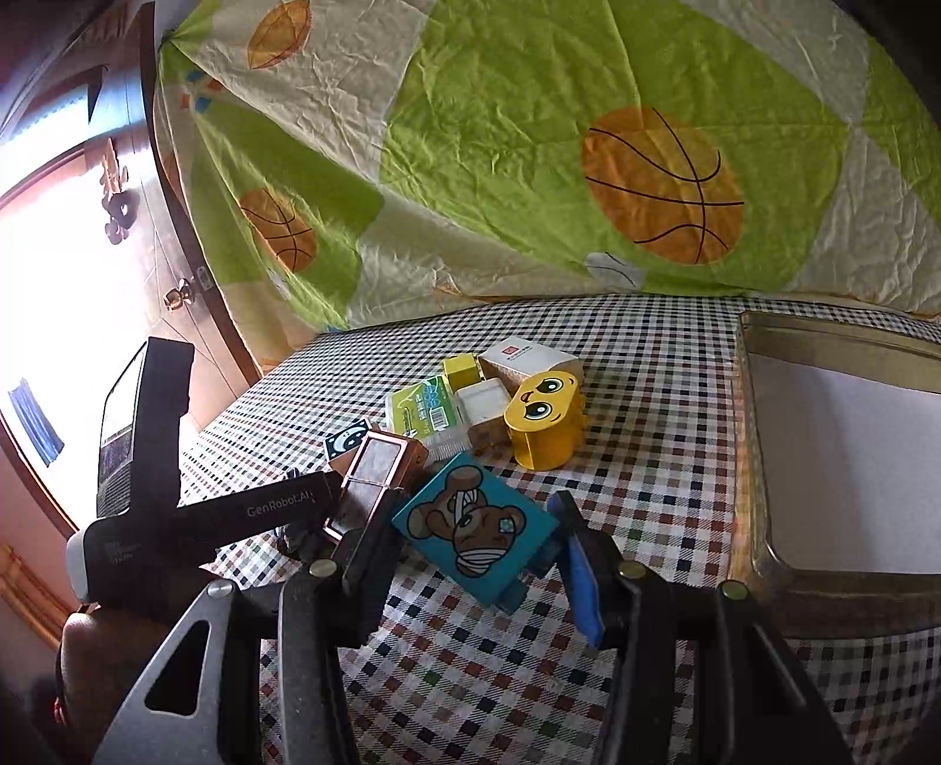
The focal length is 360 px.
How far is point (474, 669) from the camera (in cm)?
12.2
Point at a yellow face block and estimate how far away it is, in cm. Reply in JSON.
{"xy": [544, 421], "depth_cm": 19.6}
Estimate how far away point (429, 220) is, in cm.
39.1
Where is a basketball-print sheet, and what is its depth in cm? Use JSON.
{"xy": [530, 147], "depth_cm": 27.9}
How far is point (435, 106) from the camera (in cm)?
27.5
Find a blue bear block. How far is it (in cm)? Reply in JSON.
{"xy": [474, 527], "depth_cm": 9.6}
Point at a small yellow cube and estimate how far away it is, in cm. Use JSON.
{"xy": [462, 371], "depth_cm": 27.2}
